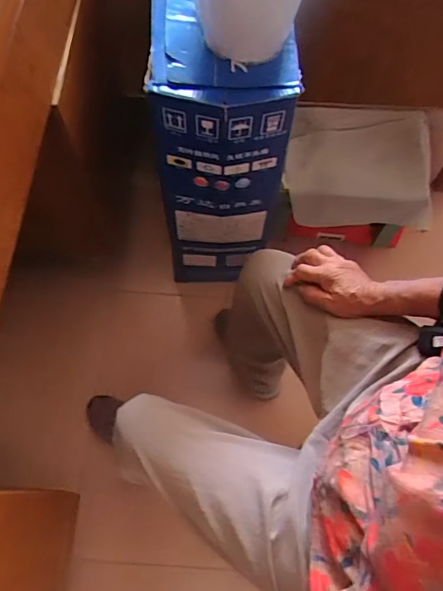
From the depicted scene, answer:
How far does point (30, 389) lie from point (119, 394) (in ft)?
0.721

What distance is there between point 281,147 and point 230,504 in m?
0.505

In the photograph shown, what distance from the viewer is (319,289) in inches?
24.53

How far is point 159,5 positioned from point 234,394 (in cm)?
94.6

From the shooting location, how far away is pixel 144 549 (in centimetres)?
97.8

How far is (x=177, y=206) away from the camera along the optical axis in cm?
84.9

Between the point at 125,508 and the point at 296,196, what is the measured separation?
789mm

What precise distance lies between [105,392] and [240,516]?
73.7cm

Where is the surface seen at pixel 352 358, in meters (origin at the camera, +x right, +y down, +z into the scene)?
(0.167, 0.080, 0.594)

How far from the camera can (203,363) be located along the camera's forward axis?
4.168 feet

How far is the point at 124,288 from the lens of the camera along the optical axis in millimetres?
1140

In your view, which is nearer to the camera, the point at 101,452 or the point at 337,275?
the point at 337,275

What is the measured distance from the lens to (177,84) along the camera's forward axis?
0.605 m

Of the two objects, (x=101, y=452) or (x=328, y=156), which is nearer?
(x=328, y=156)

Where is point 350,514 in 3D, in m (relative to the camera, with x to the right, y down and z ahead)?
(0.118, 0.199, 0.425)

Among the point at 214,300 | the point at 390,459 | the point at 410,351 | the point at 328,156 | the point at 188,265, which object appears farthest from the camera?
the point at 214,300

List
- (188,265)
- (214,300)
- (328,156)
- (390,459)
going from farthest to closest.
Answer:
(214,300) → (188,265) → (328,156) → (390,459)

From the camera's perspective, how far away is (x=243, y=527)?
1.676ft

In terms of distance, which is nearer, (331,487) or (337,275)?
(331,487)

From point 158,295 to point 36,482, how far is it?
0.509m

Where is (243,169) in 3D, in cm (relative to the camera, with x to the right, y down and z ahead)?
(3.4, -19.9, 73.1)

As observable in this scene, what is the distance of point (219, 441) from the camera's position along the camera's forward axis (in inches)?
23.04

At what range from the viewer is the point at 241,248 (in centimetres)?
99.9
